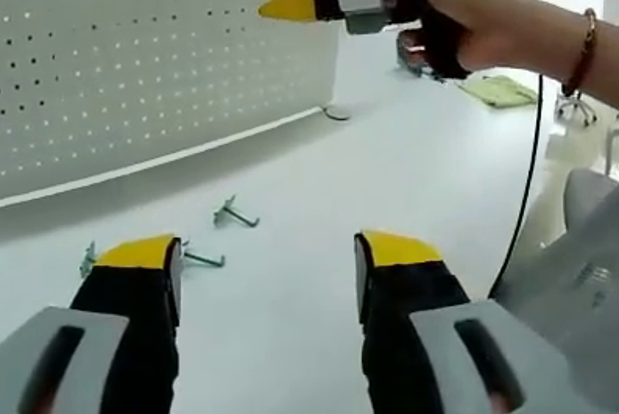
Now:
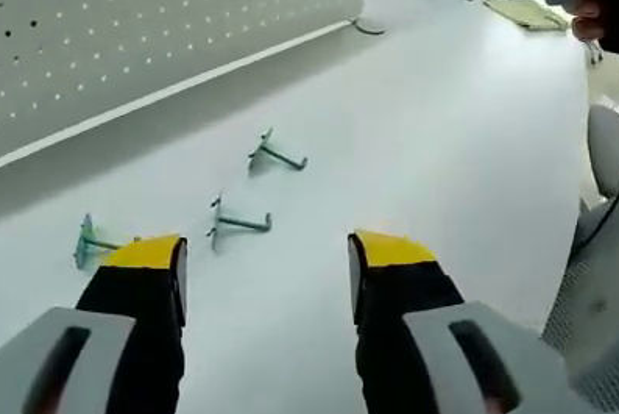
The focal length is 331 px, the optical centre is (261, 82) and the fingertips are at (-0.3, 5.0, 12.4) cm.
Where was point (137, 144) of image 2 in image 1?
[127, 200]
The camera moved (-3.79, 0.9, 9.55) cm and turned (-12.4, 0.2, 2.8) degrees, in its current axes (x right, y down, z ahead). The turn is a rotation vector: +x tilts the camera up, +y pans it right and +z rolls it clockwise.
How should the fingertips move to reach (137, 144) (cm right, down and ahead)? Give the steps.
Same point in image 1: (127, 200)
Lens distortion: too large to triangulate
Depth by eye ≈ 29.9 cm
Right of the camera ≈ -11.9 cm
Down from the camera ≈ 5.9 cm
From the fingertips = (right, down, depth) - fingertips = (-11.9, 5.9, 29.9) - (-0.3, 5.0, 12.4) = (-11.6, 0.9, 17.5) cm
If I closed now, would that point be between the fingertips? no
